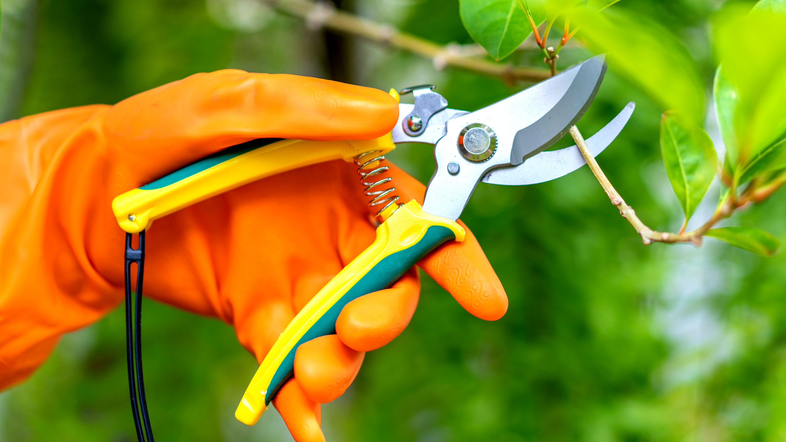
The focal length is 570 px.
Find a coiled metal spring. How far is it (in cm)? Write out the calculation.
Pixel: (370, 171)
Edge pixels: (365, 152), (385, 209)
Size in pixels = sqrt((385 - 365)^2 + (209 - 152)^2) = 60 px
Real size: about 2.4 cm
Depth = focal length * real size / size in pixels = 570 * 2.4 / 60 = 22.8 cm
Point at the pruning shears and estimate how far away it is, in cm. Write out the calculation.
Pixel: (407, 224)
Edge pixels: (132, 381), (631, 102)
Size in pixels = sqrt((631 - 132)^2 + (381 - 102)^2) = 572 px
Real size: about 21.7 cm
Depth = focal length * real size / size in pixels = 570 * 21.7 / 572 = 21.6 cm
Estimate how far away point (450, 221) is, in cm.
21.6
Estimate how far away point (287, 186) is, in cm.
24.9
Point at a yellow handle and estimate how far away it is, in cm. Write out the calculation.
Pixel: (232, 176)
Edge pixels: (114, 212), (387, 134)
Size in pixels = sqrt((387 - 114)^2 + (212 - 134)^2) = 284 px
Real size: about 10.8 cm
Depth = focal length * real size / size in pixels = 570 * 10.8 / 284 = 21.7 cm
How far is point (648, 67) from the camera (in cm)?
15.4
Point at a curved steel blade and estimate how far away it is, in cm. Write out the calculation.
Pixel: (511, 132)
Edge pixels: (423, 204), (605, 63)
Size in pixels = sqrt((605 - 423)^2 + (204 - 63)^2) = 230 px
Real size: about 8.7 cm
Depth = focal length * real size / size in pixels = 570 * 8.7 / 230 = 21.6 cm
